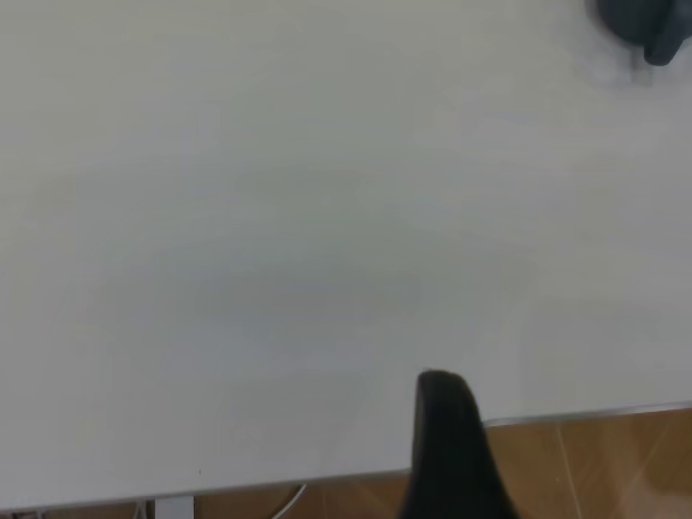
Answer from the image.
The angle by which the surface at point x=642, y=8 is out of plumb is 5°.
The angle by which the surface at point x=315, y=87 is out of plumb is 90°.
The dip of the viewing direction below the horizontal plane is 66°.
